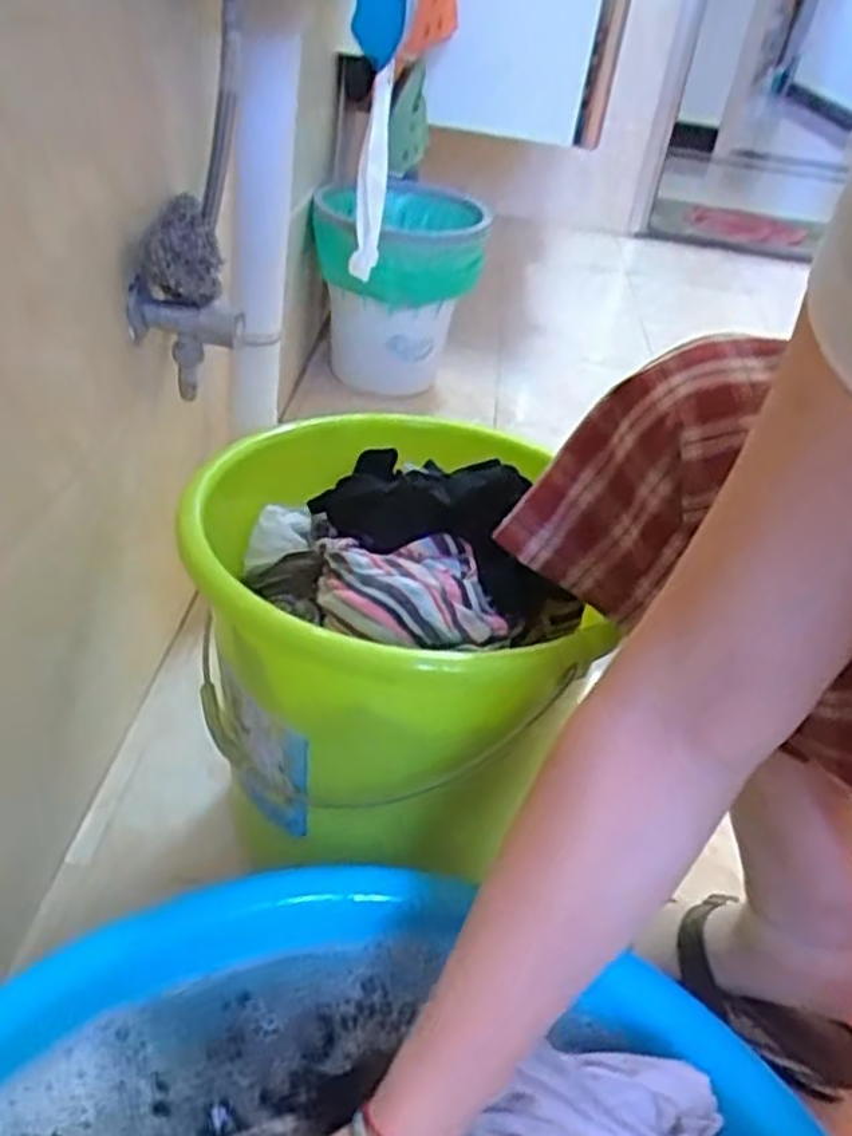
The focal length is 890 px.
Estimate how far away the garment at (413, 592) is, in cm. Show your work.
Edges: (317, 604), (490, 604)
Physical size ≈ 11.1 cm
Size in pixels = 490 − 317 = 173 px
Distance = focal length × physical size ÷ size in pixels = 890 × 11.1 ÷ 173 = 57.1 cm
